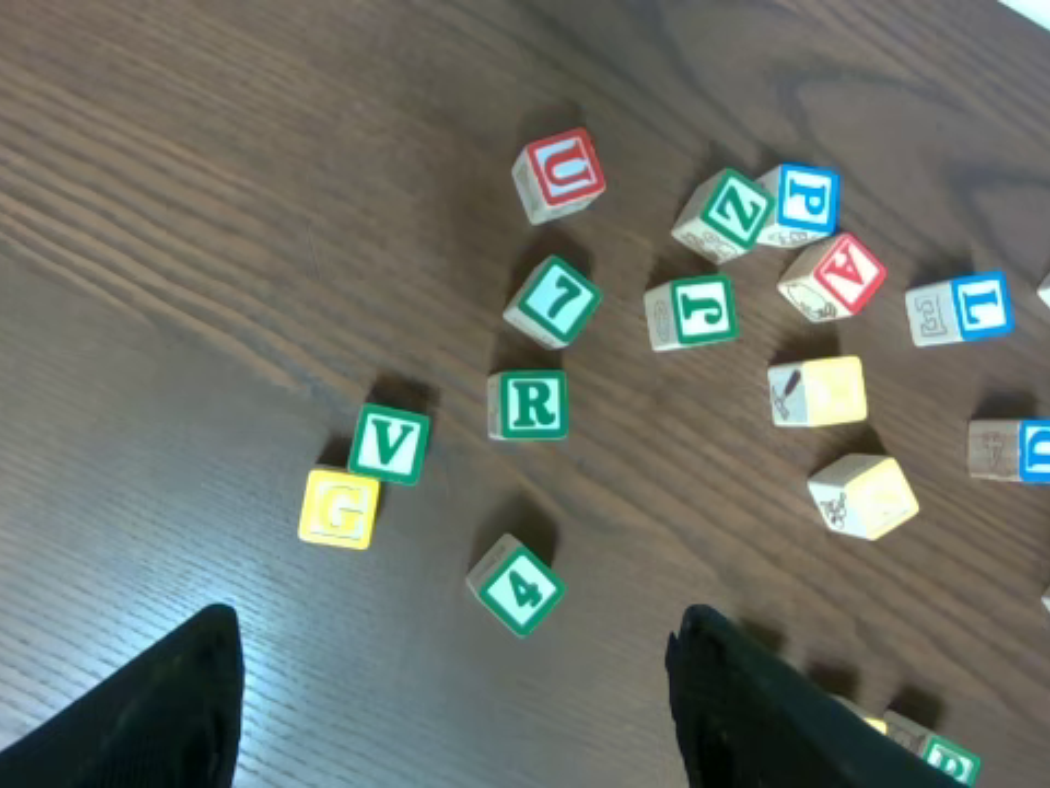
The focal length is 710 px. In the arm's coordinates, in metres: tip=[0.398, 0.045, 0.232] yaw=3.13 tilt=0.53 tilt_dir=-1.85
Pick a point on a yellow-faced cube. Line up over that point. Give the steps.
Yellow-faced cube: at (337, 511)
Going straight down, the gripper lands at: (372, 501)
Error right in the picture: about -0.014 m
Error up in the picture: about -0.004 m
Picture right, in the arm's axes = (cos(yaw), sin(yaw)) = (cos(3.13), sin(3.13)) = (-1.000, 0.012)
Picture up, in the arm's axes = (-sin(yaw), cos(yaw)) = (-0.012, -1.000)
Move = error right * picture right + error up * picture up = -0.014 * (-1.000, 0.012) + (-0.004) * (-0.012, -1.000) = (0.014, 0.004) m
New position = tip + move = (0.398, 0.045) + (0.014, 0.004) = (0.412, 0.049) m
Length of the move = sqrt(0.014^2 + 0.004^2) = 0.015 m
Lined up before the move (within 0.02 m)? 0.015 < 0.02, so yes
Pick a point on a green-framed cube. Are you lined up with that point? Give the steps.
Green-framed cube: at (394, 430)
Going straight down, the gripper lands at: (372, 501)
Error right in the picture: about 0.010 m
Error up in the picture: about 0.030 m
Picture right, in the arm's axes = (cos(yaw), sin(yaw)) = (cos(3.13), sin(3.13)) = (-1.000, 0.012)
Picture up, in the arm's axes = (-sin(yaw), cos(yaw)) = (-0.012, -1.000)
Move = error right * picture right + error up * picture up = 0.010 * (-1.000, 0.012) + 0.030 * (-0.012, -1.000) = (-0.010, -0.030) m
New position = tip + move = (0.398, 0.045) + (-0.010, -0.030) = (0.388, 0.015) m
Length of the move = sqrt((-0.010)^2 + (-0.030)^2) = 0.032 m
Lined up (within 0.02 m)? 0.032 >= 0.02, so no
